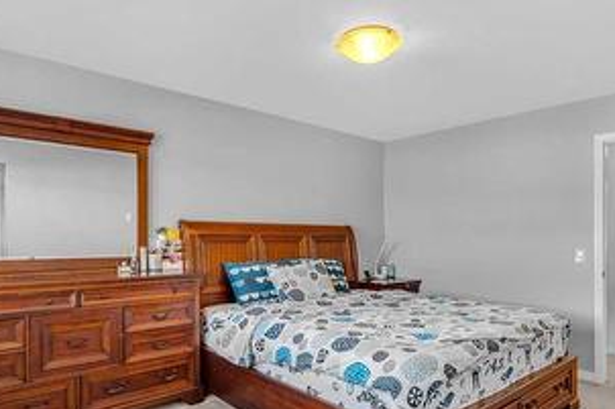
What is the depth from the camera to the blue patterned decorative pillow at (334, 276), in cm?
424.0
